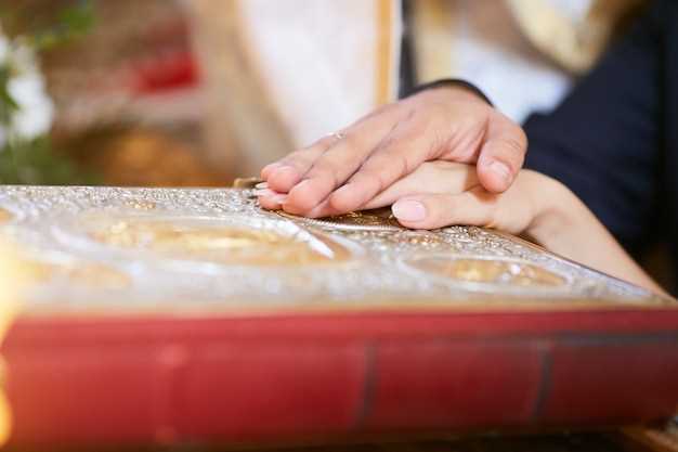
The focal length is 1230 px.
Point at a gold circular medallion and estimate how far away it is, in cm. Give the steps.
Location: (216, 242)
Opposite edges: (86, 227), (348, 253)
Size in pixels = sqrt((348 - 86)^2 + (253 - 227)^2) = 263 px
Real size ≈ 12.5 cm
Depth = focal length * real size / size in pixels = 1230 * 12.5 / 263 = 58.5 cm
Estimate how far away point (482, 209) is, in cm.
70.2
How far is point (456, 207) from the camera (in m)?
0.682
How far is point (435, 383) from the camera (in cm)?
52.1
